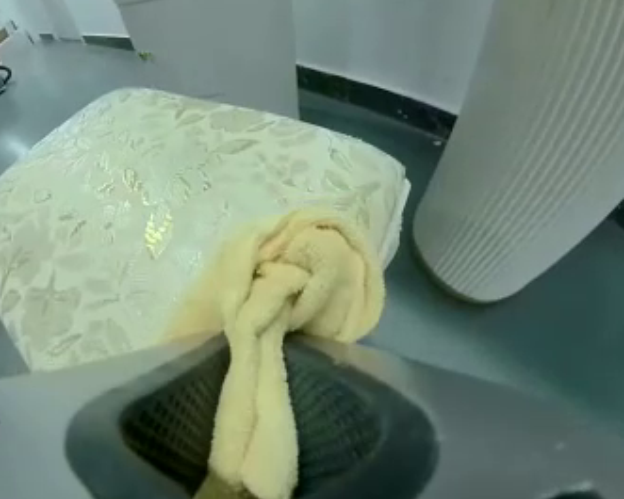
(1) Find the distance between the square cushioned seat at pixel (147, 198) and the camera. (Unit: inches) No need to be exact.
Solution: ~6 inches.
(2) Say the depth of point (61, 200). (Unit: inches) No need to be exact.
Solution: ~6 inches.
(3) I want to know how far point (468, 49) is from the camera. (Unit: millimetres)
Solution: ~579 millimetres.
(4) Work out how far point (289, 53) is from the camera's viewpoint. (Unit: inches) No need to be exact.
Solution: ~22 inches.
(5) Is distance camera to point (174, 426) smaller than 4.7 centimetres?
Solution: Nope.
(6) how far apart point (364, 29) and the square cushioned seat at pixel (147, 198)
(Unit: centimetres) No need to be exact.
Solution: ~83 centimetres.
